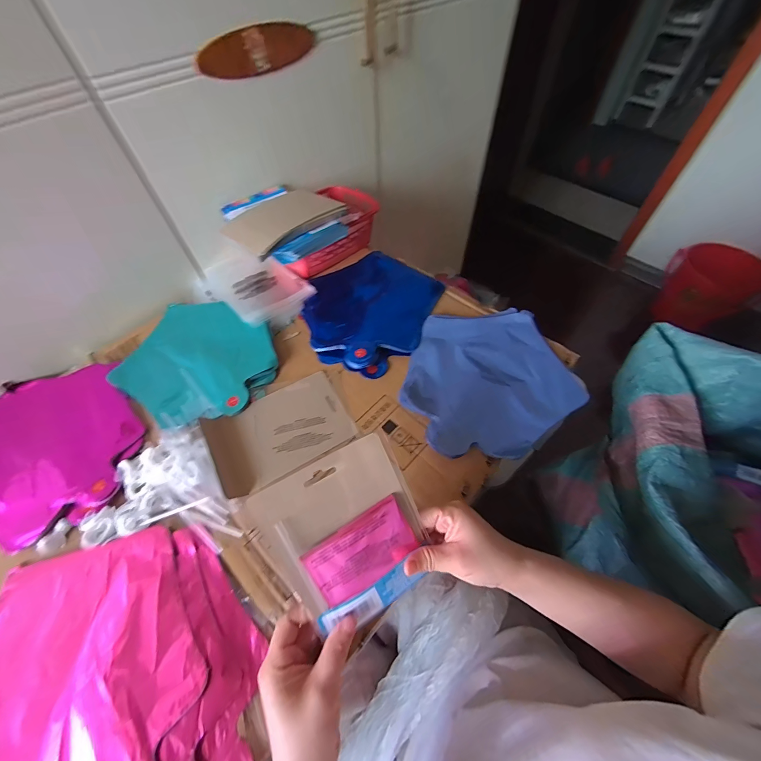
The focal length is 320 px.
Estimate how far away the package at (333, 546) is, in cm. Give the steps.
Edge pixels: (306, 466), (383, 609)
Real size ≈ 13.7 cm
Apparent size = √((383 - 306)² + (609 - 466)²) = 162 px
Depth = focal length · real size / apparent size = 320 · 13.7 / 162 = 27.1 cm
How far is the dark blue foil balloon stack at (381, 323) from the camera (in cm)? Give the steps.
Edge pixels: (380, 251), (326, 364)
Real size ≈ 21.1 cm
Apparent size = √((380 - 326)² + (364 - 251)²) = 125 px
Depth = focal length · real size / apparent size = 320 · 21.1 / 125 = 54.0 cm
